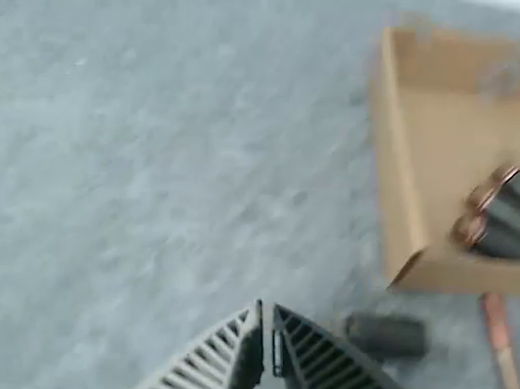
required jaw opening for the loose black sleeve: 0.016 meters
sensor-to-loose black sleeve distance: 0.173 meters
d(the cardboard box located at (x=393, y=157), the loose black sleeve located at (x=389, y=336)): 0.077 meters
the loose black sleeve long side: 0.030 meters
